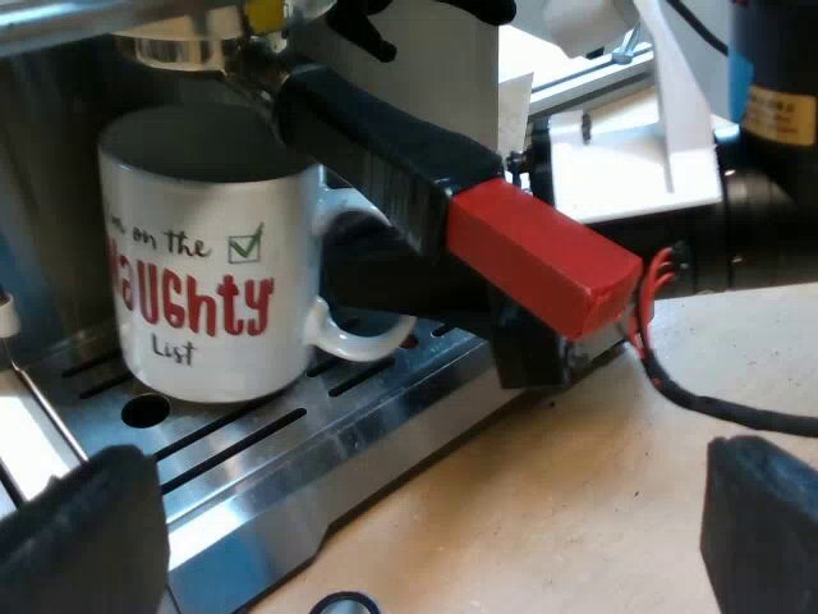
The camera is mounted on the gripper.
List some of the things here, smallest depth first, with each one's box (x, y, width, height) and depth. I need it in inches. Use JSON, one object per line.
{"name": "portafilter with red handle", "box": [118, 8, 524, 332], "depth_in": 7.5}
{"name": "white mug", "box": [98, 105, 317, 297], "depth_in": 10.1}
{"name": "silver espresso machine", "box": [0, 0, 518, 614], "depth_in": 11.5}

